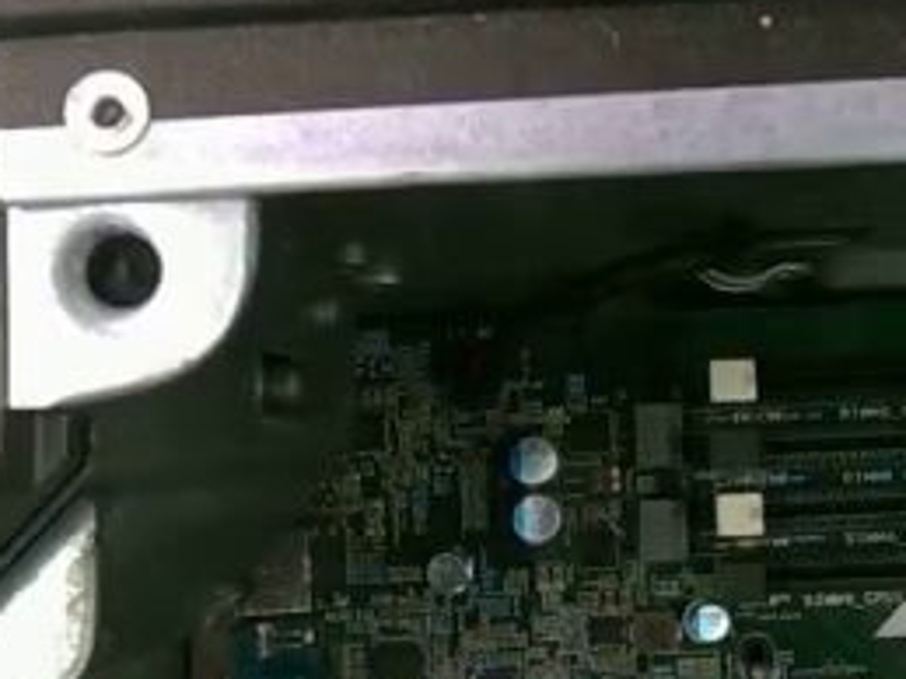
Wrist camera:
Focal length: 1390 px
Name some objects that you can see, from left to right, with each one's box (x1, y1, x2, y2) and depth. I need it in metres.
cylindrical capacitor: [423, 550, 476, 598], 0.227 m
cylindrical capacitor: [507, 434, 560, 486], 0.225 m
cylindrical capacitor: [511, 494, 563, 546], 0.222 m
cylindrical capacitor: [682, 602, 731, 648], 0.225 m

